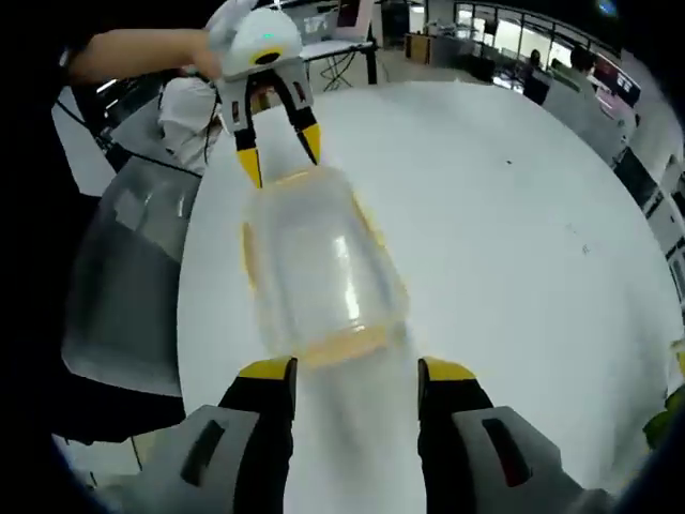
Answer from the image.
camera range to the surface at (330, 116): 444 mm
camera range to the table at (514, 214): 258 mm
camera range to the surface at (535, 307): 192 mm
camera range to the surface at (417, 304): 217 mm
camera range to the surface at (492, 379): 167 mm
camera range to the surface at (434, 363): 93 mm
